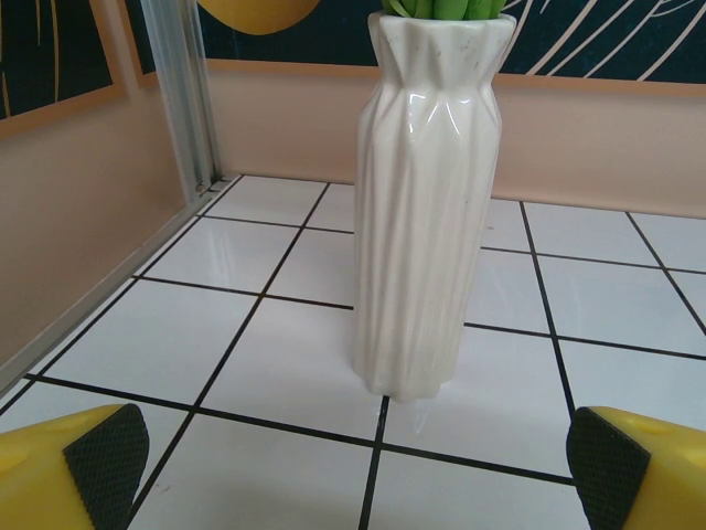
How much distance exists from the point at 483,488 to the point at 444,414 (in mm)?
42

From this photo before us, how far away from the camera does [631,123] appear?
415 millimetres

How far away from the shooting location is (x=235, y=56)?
463 millimetres

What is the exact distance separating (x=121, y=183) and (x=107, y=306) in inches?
6.22

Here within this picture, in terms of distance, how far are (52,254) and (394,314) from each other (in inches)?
11.28

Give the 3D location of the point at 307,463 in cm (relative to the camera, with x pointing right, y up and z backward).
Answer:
(-2.1, -9.3, -20.8)

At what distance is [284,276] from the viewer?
0.331 metres

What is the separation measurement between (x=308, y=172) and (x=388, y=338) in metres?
0.337

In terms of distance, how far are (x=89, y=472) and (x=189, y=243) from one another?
312mm

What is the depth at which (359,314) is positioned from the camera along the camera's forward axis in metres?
0.226

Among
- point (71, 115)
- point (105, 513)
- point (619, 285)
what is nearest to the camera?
point (105, 513)

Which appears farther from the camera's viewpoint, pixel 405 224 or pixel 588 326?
pixel 588 326

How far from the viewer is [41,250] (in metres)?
0.327

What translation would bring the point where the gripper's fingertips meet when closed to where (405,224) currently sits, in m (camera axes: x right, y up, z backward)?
(0.021, 0.051, -0.083)

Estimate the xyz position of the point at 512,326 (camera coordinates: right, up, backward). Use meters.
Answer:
(0.107, -0.039, -0.288)

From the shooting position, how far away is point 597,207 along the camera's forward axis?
46.3 centimetres

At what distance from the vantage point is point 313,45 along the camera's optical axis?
17.33 inches

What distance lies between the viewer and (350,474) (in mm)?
203

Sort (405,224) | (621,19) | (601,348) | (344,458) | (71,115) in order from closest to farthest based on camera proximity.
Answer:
(405,224) → (344,458) → (601,348) → (71,115) → (621,19)

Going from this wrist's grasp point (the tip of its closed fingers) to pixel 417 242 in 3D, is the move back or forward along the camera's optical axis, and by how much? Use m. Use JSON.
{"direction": "forward", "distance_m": 0.085}

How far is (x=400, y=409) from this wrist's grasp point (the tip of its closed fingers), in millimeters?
149

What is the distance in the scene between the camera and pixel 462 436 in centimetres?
22.0

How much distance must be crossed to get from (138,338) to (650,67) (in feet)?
1.562

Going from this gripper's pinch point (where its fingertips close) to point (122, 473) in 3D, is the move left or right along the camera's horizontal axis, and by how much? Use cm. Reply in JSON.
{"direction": "left", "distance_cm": 4.7}

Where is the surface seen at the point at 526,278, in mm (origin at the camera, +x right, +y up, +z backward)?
(134, -9, -332)

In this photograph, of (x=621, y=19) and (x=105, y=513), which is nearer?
(x=105, y=513)

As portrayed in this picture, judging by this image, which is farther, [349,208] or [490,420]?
[349,208]
